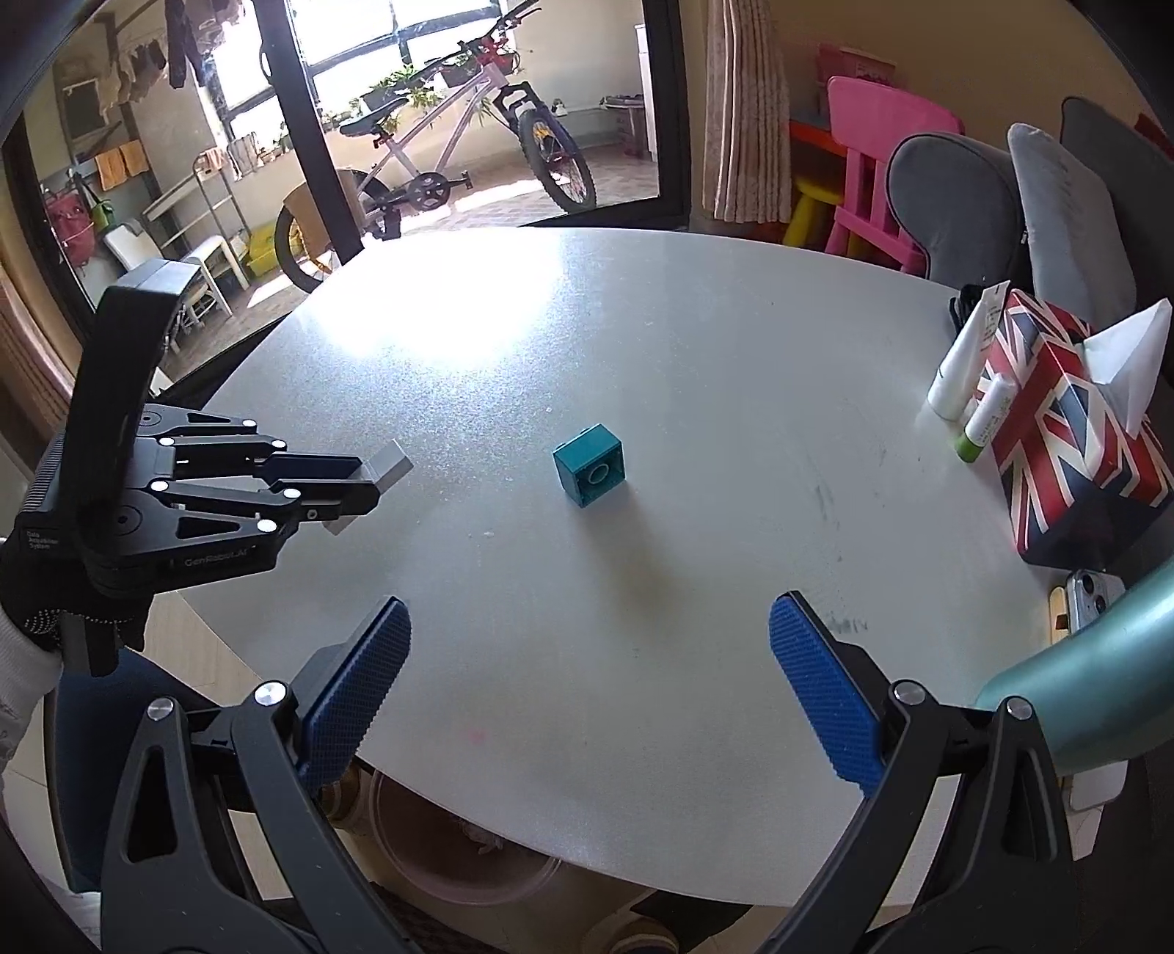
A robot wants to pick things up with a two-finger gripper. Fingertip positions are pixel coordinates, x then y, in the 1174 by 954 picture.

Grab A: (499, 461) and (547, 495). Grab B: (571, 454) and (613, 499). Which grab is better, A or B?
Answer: B

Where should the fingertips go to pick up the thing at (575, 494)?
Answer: [[536, 466], [612, 520]]

